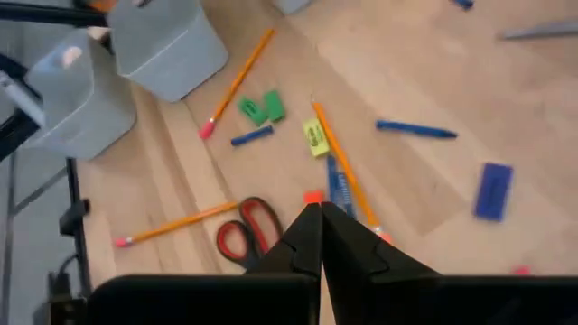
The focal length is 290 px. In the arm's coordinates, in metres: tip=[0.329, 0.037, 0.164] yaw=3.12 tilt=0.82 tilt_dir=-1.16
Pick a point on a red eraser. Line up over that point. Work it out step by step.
Red eraser: at (205, 131)
Going straight down, the gripper lands at: (382, 249)
Offset right in the picture ≈ -0.215 m
Offset up in the picture ≈ 0.160 m
Picture right, in the arm's axes = (cos(yaw), sin(yaw)) = (cos(3.12), sin(3.12)) = (-1.000, 0.022)
Picture up, in the arm's axes = (-sin(yaw), cos(yaw)) = (-0.022, -1.000)
Move = offset right × picture right + offset up × picture up = -0.215 × (-1.000, 0.022) + 0.160 × (-0.022, -1.000) = (0.211, -0.165) m
New position = tip + move = (0.329, 0.037) + (0.211, -0.165) = (0.540, -0.128) m
Distance to move = √(0.211² + (-0.165)²) = 0.268 m
Lined up before moving (within 0.02 m)? 0.268 ≥ 0.02, so no
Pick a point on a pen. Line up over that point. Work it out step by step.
Pen: at (388, 125)
Going straight down, the gripper lands at: (382, 249)
Offset right in the picture ≈ 0.018 m
Offset up in the picture ≈ 0.120 m
Picture right, in the arm's axes = (cos(yaw), sin(yaw)) = (cos(3.12), sin(3.12)) = (-1.000, 0.022)
Picture up, in the arm's axes = (-sin(yaw), cos(yaw)) = (-0.022, -1.000)
Move = offset right × picture right + offset up × picture up = 0.018 × (-1.000, 0.022) + 0.120 × (-0.022, -1.000) = (-0.021, -0.120) m
New position = tip + move = (0.329, 0.037) + (-0.021, -0.120) = (0.308, -0.083) m
Distance to move = √((-0.021)² + (-0.120)²) = 0.122 m
Lined up before moving (within 0.02 m)? 0.122 ≥ 0.02, so no
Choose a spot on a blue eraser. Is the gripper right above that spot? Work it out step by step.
Blue eraser: at (497, 177)
Going straight down, the gripper lands at: (382, 249)
Offset right in the picture ≈ 0.099 m
Offset up in the picture ≈ 0.056 m
Picture right, in the arm's axes = (cos(yaw), sin(yaw)) = (cos(3.12), sin(3.12)) = (-1.000, 0.022)
Picture up, in the arm's axes = (-sin(yaw), cos(yaw)) = (-0.022, -1.000)
Move = offset right × picture right + offset up × picture up = 0.099 × (-1.000, 0.022) + 0.056 × (-0.022, -1.000) = (-0.100, -0.054) m
New position = tip + move = (0.329, 0.037) + (-0.100, -0.054) = (0.229, -0.017) m
Distance to move = √((-0.100)² + (-0.054)²) = 0.114 m
Lined up (within 0.02 m)? 0.114 ≥ 0.02, so no
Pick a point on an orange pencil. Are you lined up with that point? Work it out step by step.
Orange pencil: at (125, 242)
Going straight down, the gripper lands at: (382, 249)
Offset right in the picture ≈ -0.317 m
Offset up in the picture ≈ 0.017 m
Picture right, in the arm's axes = (cos(yaw), sin(yaw)) = (cos(3.12), sin(3.12)) = (-1.000, 0.022)
Picture up, in the arm's axes = (-sin(yaw), cos(yaw)) = (-0.022, -1.000)
Move = offset right × picture right + offset up × picture up = -0.317 × (-1.000, 0.022) + 0.017 × (-0.022, -1.000) = (0.317, -0.024) m
New position = tip + move = (0.329, 0.037) + (0.317, -0.024) = (0.646, 0.013) m
Distance to move = √(0.317² + (-0.024)²) = 0.318 m
Lined up (within 0.02 m)? 0.318 ≥ 0.02, so no
